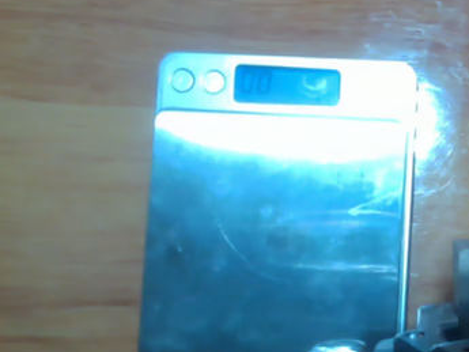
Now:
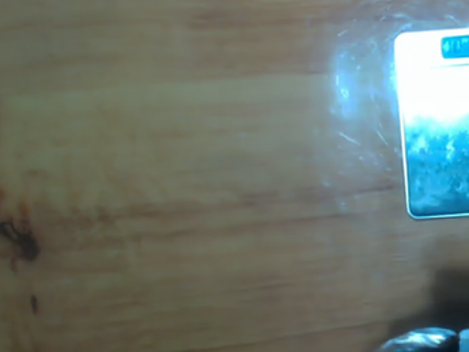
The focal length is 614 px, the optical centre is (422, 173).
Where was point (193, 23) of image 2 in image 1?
out of view
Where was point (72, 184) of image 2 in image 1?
out of view
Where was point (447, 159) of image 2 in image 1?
[214, 272]
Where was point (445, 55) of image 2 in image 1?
[240, 94]
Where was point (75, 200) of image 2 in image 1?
out of view
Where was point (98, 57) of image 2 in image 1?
out of view
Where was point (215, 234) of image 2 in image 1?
out of view
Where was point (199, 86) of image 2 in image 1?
out of view
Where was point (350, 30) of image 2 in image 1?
[101, 38]
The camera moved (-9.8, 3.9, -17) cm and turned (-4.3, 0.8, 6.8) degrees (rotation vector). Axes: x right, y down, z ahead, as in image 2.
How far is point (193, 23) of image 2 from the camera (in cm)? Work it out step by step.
Same point in image 1: out of view, so can't triangulate
Depth ≈ 43.0 cm
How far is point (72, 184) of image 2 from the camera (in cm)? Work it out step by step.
Same point in image 1: out of view, so can't triangulate
Depth ≈ 43.1 cm
